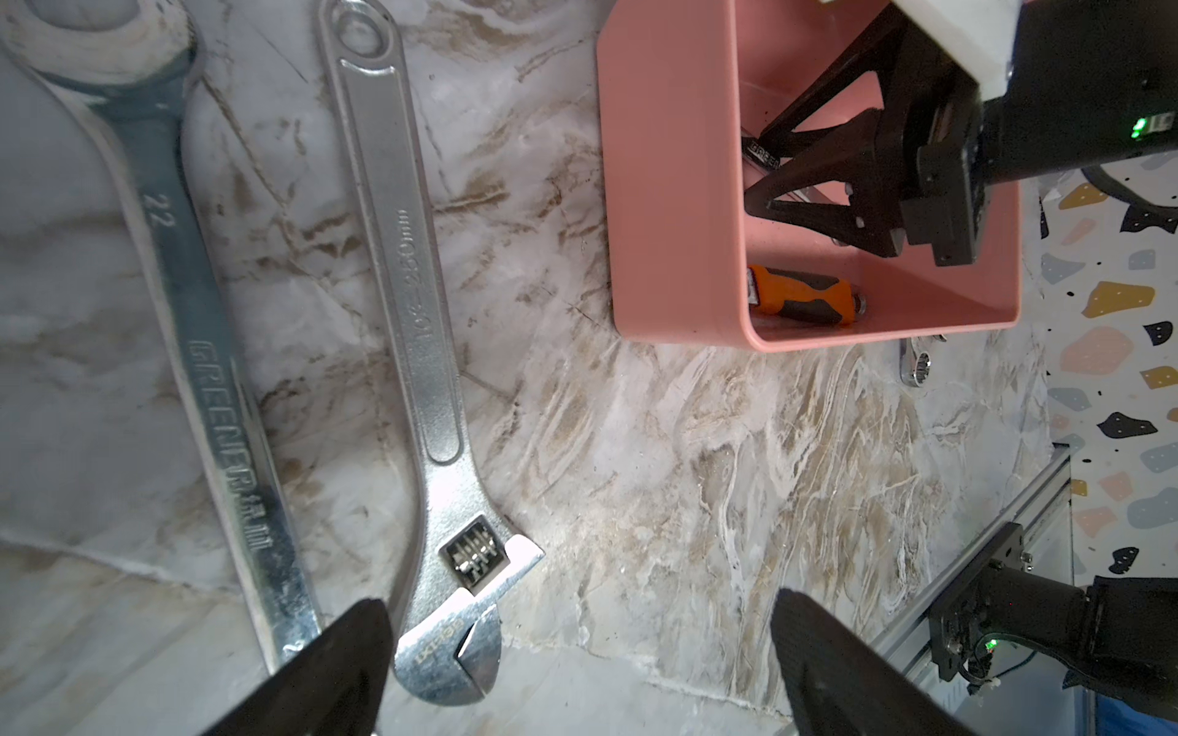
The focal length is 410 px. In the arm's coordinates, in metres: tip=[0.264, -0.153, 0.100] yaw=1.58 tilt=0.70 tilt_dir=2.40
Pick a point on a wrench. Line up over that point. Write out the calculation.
Wrench: pixel (472, 555)
Where the gripper would land: (485, 522)
Error right in the picture ≈ -0.005 m
Error up in the picture ≈ -0.011 m
Picture right, in the arm's axes = (cos(yaw), sin(yaw)) = (cos(1.58), sin(1.58)) = (-0.009, 1.000)
Picture up, in the arm's axes = (-sin(yaw), cos(yaw)) = (-1.000, -0.009)
Move = error right × picture right + error up × picture up = -0.005 × (-0.009, 1.000) + (-0.011) × (-1.000, -0.009) = (0.011, -0.005) m
Goal = tip + move = (0.264, -0.153) + (0.011, -0.005) = (0.275, -0.158) m
Length of the move = √(0.011² + (-0.005)²) = 0.012 m
Lined up before moving (within 0.02 m)? 0.012 < 0.02, so yes
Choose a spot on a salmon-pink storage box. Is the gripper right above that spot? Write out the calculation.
Salmon-pink storage box: pixel (701, 65)
Where the gripper would land: (485, 522)
Error right in the picture ≈ 0.048 m
Error up in the picture ≈ 0.144 m
Picture right, in the arm's axes = (cos(yaw), sin(yaw)) = (cos(1.58), sin(1.58)) = (-0.009, 1.000)
Picture up, in the arm's axes = (-sin(yaw), cos(yaw)) = (-1.000, -0.009)
Move = error right × picture right + error up × picture up = 0.048 × (-0.009, 1.000) + 0.144 × (-1.000, -0.009) = (-0.144, 0.047) m
Goal = tip + move = (0.264, -0.153) + (-0.144, 0.047) = (0.120, -0.106) m
Length of the move = √((-0.144)² + 0.047²) = 0.151 m
Lined up (within 0.02 m)? 0.151 ≥ 0.02, so no
